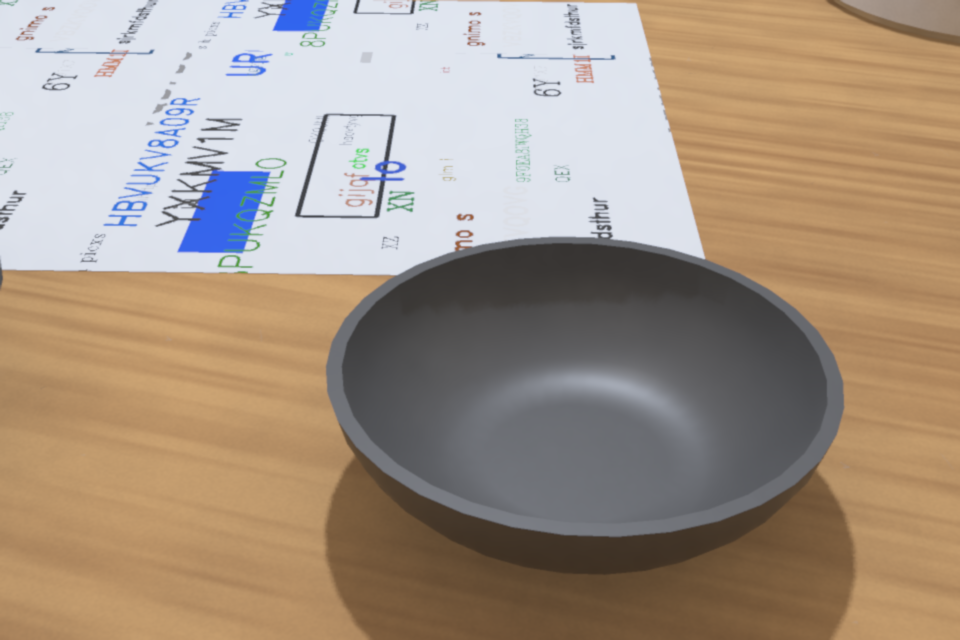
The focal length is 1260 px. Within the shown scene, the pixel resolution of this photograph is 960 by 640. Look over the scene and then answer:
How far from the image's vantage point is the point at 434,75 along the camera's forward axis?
0.433m

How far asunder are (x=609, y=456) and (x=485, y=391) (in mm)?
32

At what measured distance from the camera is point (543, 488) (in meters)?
0.247

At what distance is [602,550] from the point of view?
20.3 cm

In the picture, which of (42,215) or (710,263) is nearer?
(710,263)

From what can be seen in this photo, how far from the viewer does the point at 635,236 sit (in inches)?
13.37

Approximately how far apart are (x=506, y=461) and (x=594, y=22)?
0.268m

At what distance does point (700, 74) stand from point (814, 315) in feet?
0.505

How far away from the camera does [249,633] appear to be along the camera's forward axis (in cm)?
22.0

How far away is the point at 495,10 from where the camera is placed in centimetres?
48.9

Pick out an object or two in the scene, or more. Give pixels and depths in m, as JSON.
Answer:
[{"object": "bowl", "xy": [584, 401], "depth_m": 0.271}]

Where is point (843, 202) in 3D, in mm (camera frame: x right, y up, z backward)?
(103, 33, -357)

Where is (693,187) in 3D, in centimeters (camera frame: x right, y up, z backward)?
(6.2, 3.8, -36.5)

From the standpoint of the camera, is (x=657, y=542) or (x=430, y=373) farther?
(x=430, y=373)

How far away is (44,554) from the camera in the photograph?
236 millimetres

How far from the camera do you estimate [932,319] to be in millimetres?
306

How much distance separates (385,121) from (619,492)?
191 mm

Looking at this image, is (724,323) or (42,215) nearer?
(724,323)
